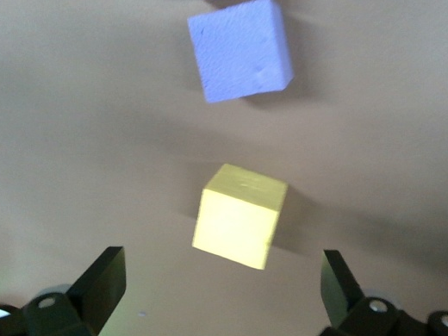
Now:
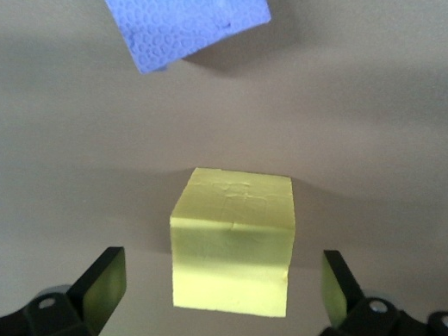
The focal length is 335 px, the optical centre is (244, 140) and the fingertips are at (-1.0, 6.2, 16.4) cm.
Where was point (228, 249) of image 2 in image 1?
[235, 216]
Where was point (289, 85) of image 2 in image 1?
[298, 121]
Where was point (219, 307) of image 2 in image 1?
[220, 253]
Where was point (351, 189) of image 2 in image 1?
[327, 200]
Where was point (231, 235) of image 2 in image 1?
[238, 207]
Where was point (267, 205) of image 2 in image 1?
[265, 196]
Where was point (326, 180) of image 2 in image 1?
[311, 190]
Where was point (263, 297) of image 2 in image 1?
[250, 253]
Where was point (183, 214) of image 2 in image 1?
[211, 188]
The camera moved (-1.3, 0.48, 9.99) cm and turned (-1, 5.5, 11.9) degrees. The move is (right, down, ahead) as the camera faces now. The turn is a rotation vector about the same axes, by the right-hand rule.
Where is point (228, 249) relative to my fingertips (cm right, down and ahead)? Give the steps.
Same point in image 1: (235, 216)
Lens distortion: small
With the camera's turn undone = (235, 216) rotated by (1, -5.5, -11.9) degrees = (218, 214)
Parallax in y = 214 - 249 = -35 px
Pixels from centre = 214 - 140 = 74 px
Depth = (focal length · move down - pixels from centre · move ahead) / parallax = (335 · 0.48 - 74 · 9.99) / (-35) = (160.8 - 739.26) / (-35) = -578.46 / (-35) = 16.5 cm
Right of the camera = (x - centre x) · depth / focal length = (228 - 244) · 16.5 / 335 = -0.8 cm
Down from the camera = (y - centre y) · depth / focal length = (249 - 140) · 16.5 / 335 = 5.4 cm
Offset = (right, down, depth) - fingertips = (-0.8, 5.4, 16.5) - (-1.0, 6.2, 16.4) = (0.2, -0.8, 0.1) cm
Is that point where the fingertips would close? yes
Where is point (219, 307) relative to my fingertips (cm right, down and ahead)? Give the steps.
Same point in image 1: (220, 253)
Lens distortion: small
With the camera's turn undone = (220, 253) rotated by (1, -5.5, -11.9) degrees = (211, 253)
Parallax in y = 253 - 307 = -54 px
Pixels from centre = 253 - 140 = 113 px
Depth = (focal length · move down - pixels from centre · move ahead) / parallax = (335 · 0.48 - 113 · 9.99) / (-54) = (160.8 - 1128.87) / (-54) = -968.07 / (-54) = 17.9 cm
Right of the camera = (x - centre x) · depth / focal length = (219 - 244) · 17.9 / 335 = -1.3 cm
Down from the camera = (y - centre y) · depth / focal length = (307 - 140) · 17.9 / 335 = 8.9 cm
Offset = (right, down, depth) - fingertips = (-1.3, 8.9, 17.9) - (-1.0, 6.2, 16.4) = (-0.3, 2.7, 1.5) cm
Is that point where the fingertips would close? no
